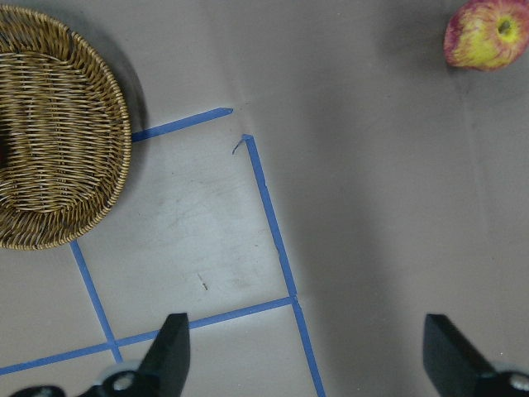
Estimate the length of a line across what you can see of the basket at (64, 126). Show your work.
Actual span ≈ 21.7 cm
Opposite edges: (65, 26), (65, 242)
Span in the image = 242 - 26 = 216 px
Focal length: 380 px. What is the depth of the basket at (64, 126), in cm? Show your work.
Depth = focal length * actual span / span in the image = 380 * 21.7 / 216 = 38.2 cm
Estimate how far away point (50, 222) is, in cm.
43.1
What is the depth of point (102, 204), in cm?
41.1
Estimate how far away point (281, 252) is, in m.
0.446
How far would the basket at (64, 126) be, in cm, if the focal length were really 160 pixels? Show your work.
Depth = focal length * actual span / span in the image = 160 * 21.7 / 216 = 16.1 cm
